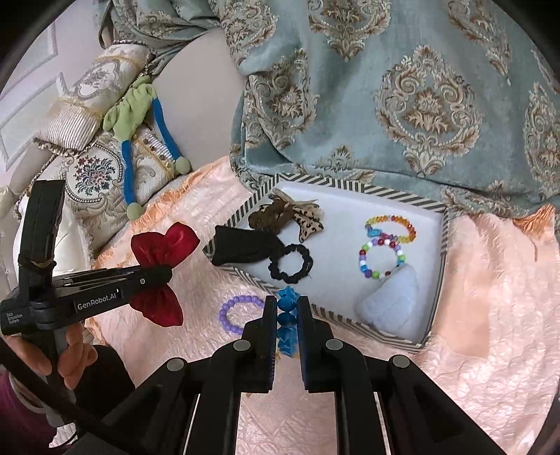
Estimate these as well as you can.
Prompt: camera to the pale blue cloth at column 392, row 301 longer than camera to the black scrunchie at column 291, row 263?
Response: Nope

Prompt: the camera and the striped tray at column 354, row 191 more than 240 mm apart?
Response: Yep

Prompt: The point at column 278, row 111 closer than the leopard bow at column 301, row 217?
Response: Nope

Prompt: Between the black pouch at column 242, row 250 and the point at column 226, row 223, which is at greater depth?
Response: point at column 226, row 223

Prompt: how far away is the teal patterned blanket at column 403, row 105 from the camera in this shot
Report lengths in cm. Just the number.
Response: 28.2

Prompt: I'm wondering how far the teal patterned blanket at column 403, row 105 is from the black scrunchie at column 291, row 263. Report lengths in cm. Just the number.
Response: 35.0

